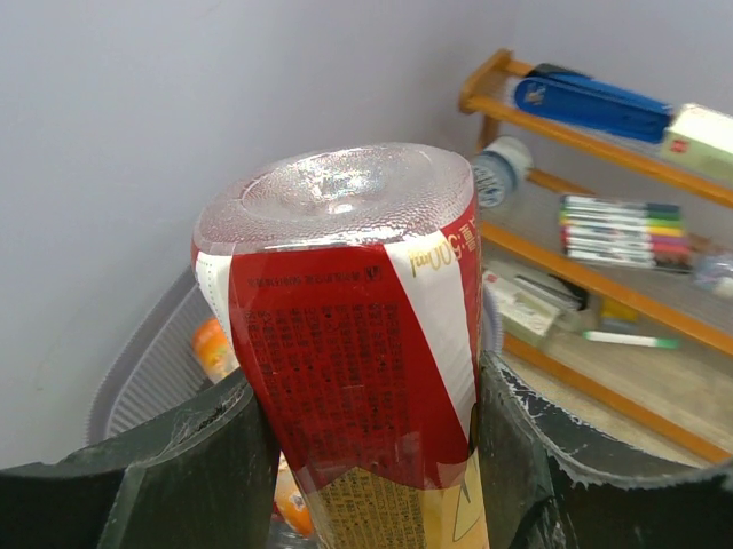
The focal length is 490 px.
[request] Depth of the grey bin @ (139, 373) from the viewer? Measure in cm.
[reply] Approximately 35.7 centimeters.
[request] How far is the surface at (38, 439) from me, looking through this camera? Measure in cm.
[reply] Approximately 43.6 centimeters.
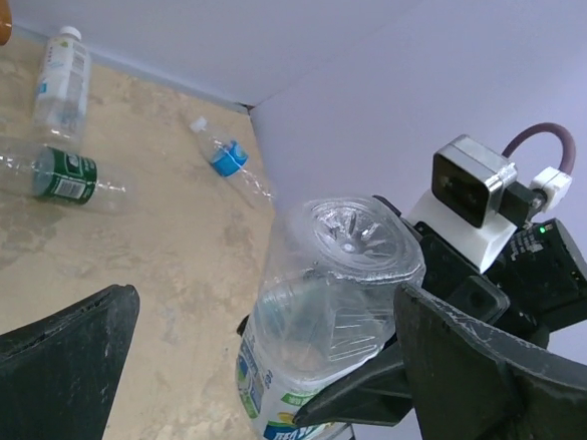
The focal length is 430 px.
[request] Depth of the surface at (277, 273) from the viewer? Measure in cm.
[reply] Approximately 19.3 centimeters.
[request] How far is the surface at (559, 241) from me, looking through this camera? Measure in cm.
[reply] Approximately 28.5 centimeters.
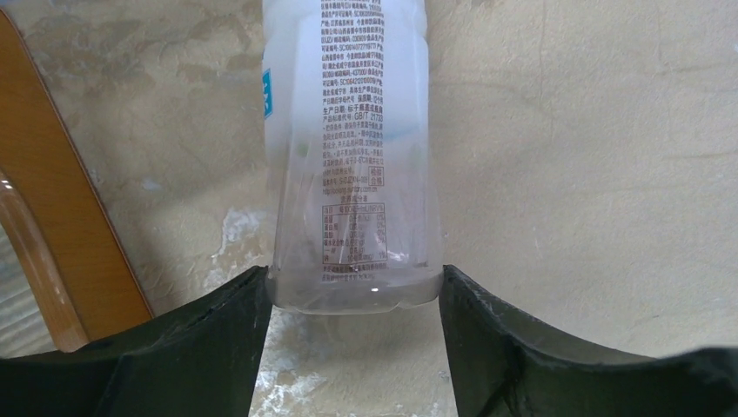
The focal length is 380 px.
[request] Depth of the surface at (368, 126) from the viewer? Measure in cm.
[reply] Approximately 11.5 centimeters.
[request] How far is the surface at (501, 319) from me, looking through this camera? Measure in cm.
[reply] Approximately 9.0 centimeters.
